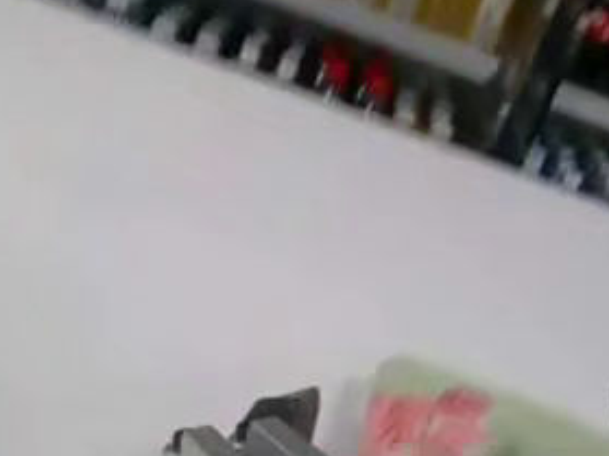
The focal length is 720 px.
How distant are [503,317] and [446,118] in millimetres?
980

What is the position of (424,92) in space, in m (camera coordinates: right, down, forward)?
(0.240, -0.268, 1.398)

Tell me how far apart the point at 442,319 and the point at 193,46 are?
1.00m

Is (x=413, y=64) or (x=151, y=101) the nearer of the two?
(x=151, y=101)

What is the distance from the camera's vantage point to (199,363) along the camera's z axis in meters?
0.30

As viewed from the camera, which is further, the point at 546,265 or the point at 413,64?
the point at 413,64

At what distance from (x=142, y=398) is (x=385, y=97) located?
3.429 feet

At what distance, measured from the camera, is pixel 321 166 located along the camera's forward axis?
0.46m

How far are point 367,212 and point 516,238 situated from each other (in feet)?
0.34

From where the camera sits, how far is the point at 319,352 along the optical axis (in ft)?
1.04

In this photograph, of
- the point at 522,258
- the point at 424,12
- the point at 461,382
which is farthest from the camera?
the point at 424,12

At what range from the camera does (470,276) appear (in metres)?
0.40

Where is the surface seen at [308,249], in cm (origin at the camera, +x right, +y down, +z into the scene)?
(0.4, 1.1, 38.1)

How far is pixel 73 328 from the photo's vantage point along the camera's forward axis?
29.7 cm

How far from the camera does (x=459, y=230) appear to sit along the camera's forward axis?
44.0cm

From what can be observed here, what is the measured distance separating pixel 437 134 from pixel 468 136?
0.188ft

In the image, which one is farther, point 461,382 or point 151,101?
point 151,101

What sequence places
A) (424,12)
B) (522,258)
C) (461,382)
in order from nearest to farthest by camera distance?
(461,382)
(522,258)
(424,12)

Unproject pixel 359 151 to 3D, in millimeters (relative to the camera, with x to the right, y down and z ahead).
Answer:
(39, -52, 493)

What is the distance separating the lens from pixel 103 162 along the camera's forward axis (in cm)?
39.6

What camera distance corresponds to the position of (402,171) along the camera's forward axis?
1.598ft

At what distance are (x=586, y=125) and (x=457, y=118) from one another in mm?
368

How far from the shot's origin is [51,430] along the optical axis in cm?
25.7
